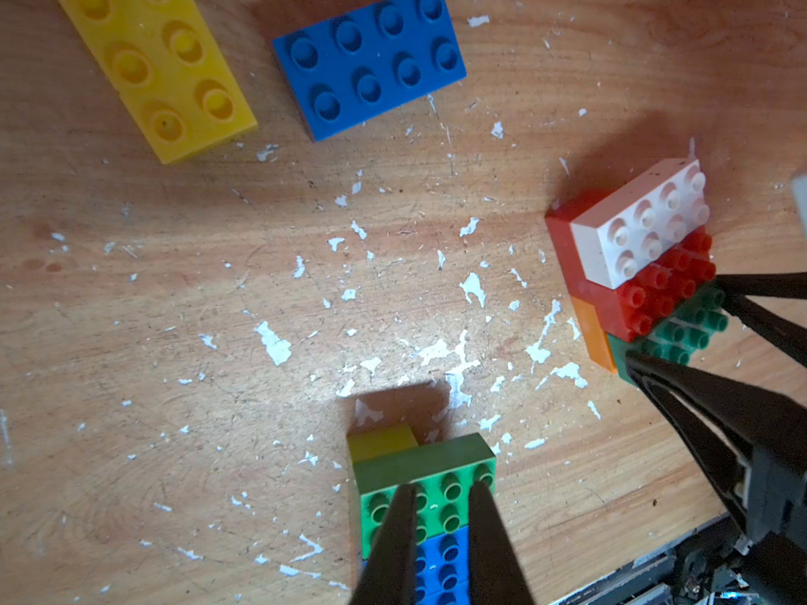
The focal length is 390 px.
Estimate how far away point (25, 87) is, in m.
0.12
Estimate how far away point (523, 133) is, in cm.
19.0
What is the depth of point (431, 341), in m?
0.20
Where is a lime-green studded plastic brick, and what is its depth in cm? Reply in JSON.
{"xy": [445, 466], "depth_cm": 17.5}
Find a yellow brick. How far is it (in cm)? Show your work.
Pixel: (129, 6)
Edges: (109, 80), (208, 28)
Apparent span = sqrt((208 - 109)**2 + (80 - 28)**2) = 112 px
Actual span ~ 3.1 cm
Depth = focal length * actual span / apparent span = 390 * 3.1 / 112 = 10.8 cm
